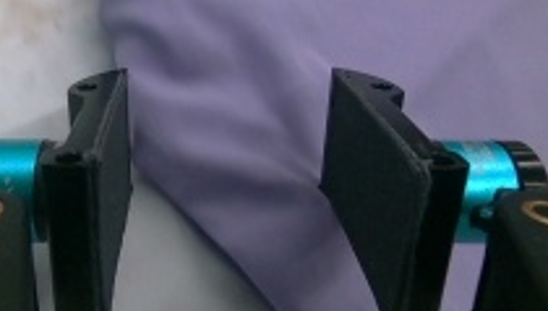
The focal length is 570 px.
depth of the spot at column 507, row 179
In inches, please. 3.3 inches
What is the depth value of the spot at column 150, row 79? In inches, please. 4.1 inches
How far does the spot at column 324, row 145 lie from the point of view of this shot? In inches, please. 4.3 inches
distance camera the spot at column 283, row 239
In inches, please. 4.0 inches
